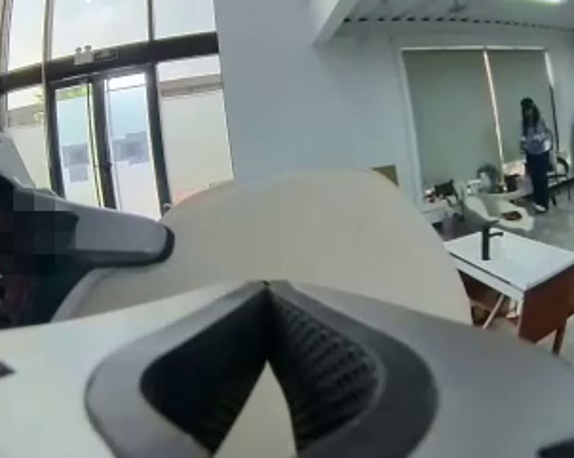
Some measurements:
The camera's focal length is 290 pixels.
Where along the depth axis is point 362,23, counting from the camera?
A: 1.66 m
B: 0.51 m
C: 2.99 m
D: 0.92 m
=> C: 2.99 m
camera to point 270,56 distance pls
A: 4.40 m
B: 2.98 m
=> B: 2.98 m
If I'm looking through this camera, how far away is point 371,75?
A: 2.25 m
B: 1.57 m
C: 1.09 m
D: 3.23 m
=> D: 3.23 m
What's the distance to point 153,137 from the camera position?
A: 3.29 m
B: 1.56 m
C: 14.57 m
D: 6.92 m
=> A: 3.29 m
Report the depth difference of point 455,156 with respect to point 310,25.
A: 0.23 m
B: 1.00 m
C: 2.09 m
D: 0.48 m
=> B: 1.00 m
Next, the distance between point 153,137 and point 270,56.
A: 1.84 m
B: 0.85 m
=> A: 1.84 m
